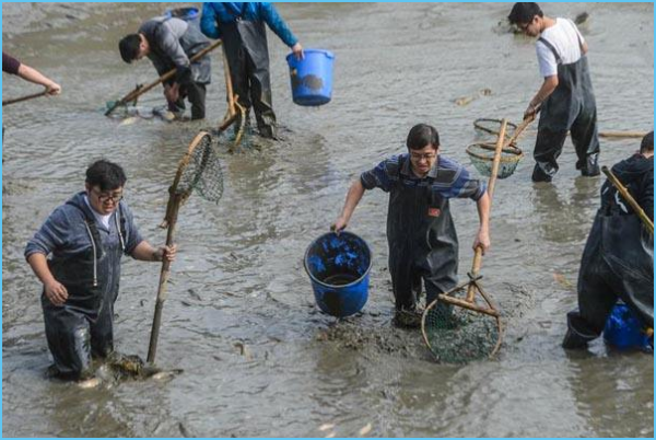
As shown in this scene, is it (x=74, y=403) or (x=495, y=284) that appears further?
(x=495, y=284)

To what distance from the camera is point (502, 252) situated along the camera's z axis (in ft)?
43.1

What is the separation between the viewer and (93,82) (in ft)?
73.2

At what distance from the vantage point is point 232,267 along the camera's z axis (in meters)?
13.0

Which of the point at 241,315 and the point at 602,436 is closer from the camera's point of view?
the point at 602,436

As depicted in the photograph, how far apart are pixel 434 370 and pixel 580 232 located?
12.7 feet

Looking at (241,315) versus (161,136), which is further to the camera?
(161,136)

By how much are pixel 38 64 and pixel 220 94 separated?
10.9 ft

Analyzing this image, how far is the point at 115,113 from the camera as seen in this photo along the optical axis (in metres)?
20.0

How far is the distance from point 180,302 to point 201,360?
1450 mm

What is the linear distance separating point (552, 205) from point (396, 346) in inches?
173

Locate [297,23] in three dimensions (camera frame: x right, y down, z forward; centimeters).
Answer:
(-47, -306, 2719)

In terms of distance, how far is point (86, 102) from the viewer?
68.7 feet

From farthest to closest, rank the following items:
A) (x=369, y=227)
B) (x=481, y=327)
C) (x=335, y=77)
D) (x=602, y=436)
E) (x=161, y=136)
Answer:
(x=335, y=77)
(x=161, y=136)
(x=369, y=227)
(x=481, y=327)
(x=602, y=436)

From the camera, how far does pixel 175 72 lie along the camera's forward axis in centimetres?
1884

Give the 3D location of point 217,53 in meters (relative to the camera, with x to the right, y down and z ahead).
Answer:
(-1.57, -2.36, 24.65)

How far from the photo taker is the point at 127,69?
2320 cm

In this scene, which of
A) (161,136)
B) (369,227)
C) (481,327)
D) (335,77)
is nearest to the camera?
(481,327)

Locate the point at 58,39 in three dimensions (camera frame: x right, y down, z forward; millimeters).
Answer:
(-3877, -2588, 25074)

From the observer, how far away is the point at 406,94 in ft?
67.6

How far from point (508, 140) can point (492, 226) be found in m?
0.94

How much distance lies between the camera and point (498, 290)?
12.0 m

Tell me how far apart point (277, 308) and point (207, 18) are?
5.88 m
